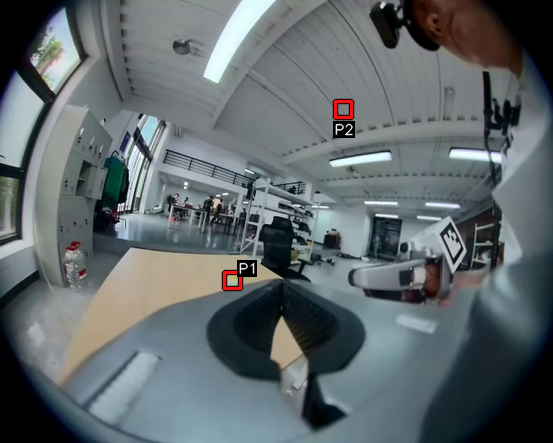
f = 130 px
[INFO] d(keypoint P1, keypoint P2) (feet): 7.3
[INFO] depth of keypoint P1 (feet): 1.9
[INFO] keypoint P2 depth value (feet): 4.4
